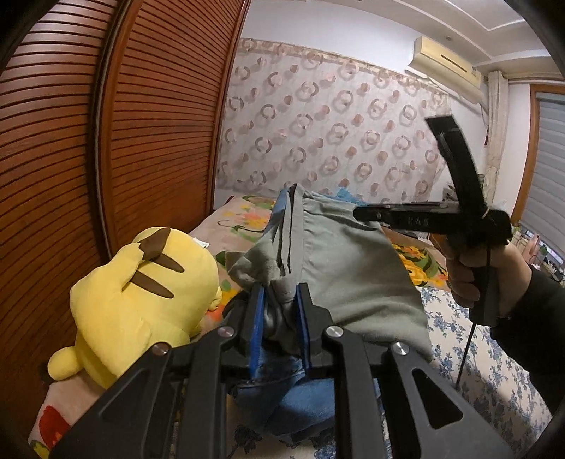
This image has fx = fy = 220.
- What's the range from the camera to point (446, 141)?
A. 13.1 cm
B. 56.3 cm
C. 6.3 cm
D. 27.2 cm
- A
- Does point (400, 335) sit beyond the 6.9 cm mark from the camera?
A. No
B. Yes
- B
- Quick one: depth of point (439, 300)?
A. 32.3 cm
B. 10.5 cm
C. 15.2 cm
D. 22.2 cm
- A
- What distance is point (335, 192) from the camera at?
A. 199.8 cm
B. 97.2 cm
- A
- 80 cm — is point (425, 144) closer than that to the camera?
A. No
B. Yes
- A
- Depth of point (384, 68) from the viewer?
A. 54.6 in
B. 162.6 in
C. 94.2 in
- A
